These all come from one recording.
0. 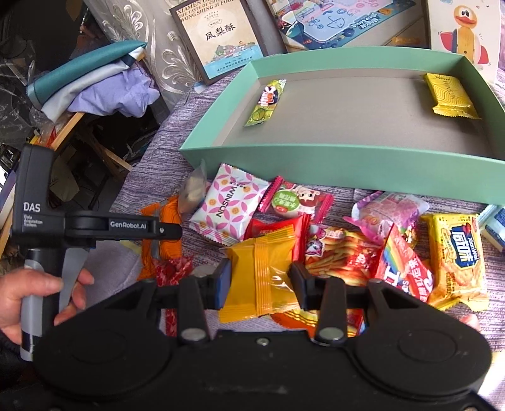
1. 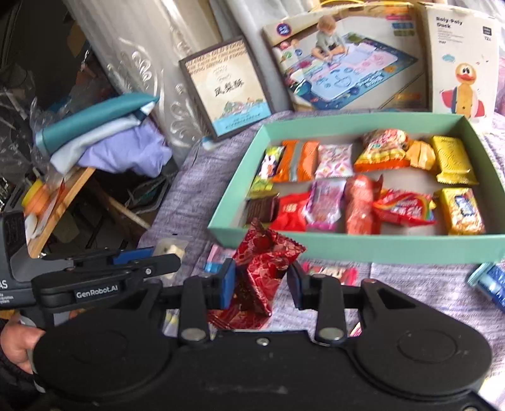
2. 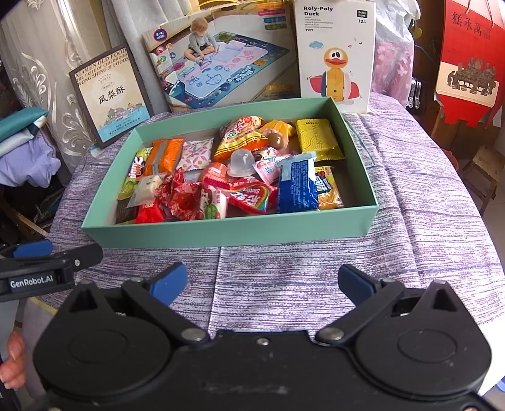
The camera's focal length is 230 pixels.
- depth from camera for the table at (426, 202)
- 27.5 centimetres
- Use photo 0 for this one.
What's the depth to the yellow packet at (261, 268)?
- 13.5 centimetres
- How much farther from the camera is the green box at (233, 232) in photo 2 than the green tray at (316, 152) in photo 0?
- 5.8 centimetres
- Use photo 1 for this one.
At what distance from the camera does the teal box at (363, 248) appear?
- 22.4 centimetres
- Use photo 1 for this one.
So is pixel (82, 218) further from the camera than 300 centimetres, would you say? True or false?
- false
